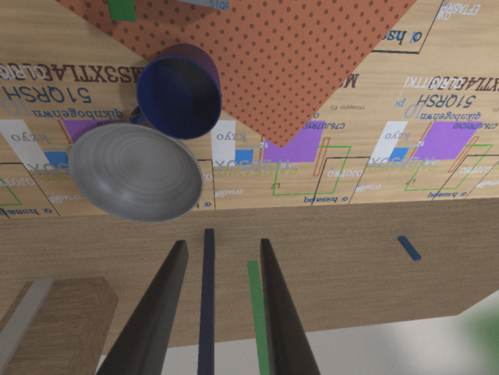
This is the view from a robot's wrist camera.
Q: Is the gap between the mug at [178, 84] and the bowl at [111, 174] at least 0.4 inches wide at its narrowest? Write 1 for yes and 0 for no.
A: 0
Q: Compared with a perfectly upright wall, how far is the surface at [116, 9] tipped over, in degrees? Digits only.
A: 74
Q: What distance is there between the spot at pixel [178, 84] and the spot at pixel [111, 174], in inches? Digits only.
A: 7.3
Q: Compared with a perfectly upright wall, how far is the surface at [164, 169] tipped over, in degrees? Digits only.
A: 90
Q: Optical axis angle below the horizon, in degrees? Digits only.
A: 49
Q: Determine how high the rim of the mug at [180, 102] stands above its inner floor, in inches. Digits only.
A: 3.3
